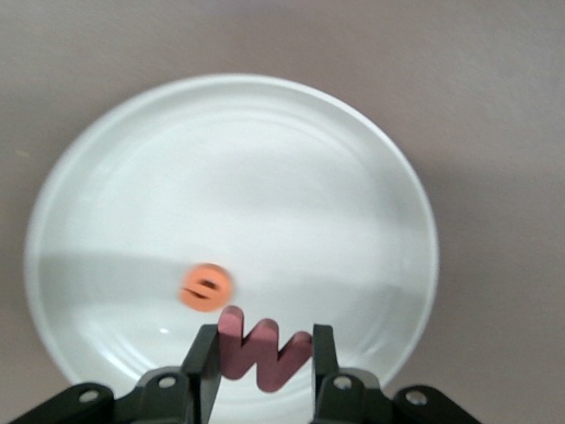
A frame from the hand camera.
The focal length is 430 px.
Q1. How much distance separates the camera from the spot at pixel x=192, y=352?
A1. 14.0 centimeters

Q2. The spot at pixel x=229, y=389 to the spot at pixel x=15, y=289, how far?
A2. 12.8 centimeters

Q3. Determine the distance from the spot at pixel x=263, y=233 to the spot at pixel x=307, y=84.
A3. 8.1 centimeters

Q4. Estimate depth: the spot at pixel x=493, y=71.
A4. 21.7 centimeters

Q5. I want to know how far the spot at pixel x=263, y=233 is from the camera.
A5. 22.7 centimeters

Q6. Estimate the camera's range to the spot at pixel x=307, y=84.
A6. 21.2 centimeters

